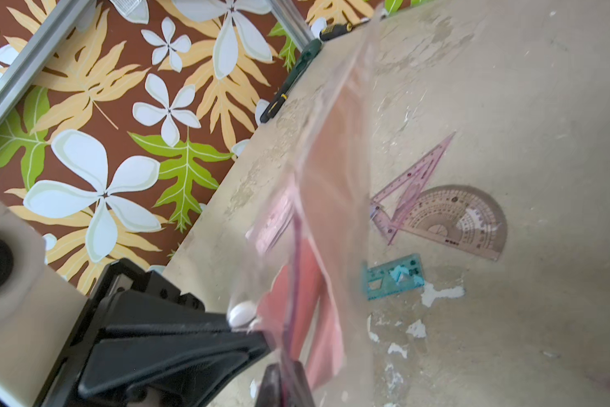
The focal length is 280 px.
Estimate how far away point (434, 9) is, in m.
0.43
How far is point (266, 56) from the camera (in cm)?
73.1
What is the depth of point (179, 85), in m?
0.65
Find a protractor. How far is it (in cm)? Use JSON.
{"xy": [453, 224], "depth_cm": 24.7}
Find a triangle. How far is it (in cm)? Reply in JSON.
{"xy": [413, 180], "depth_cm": 29.7}
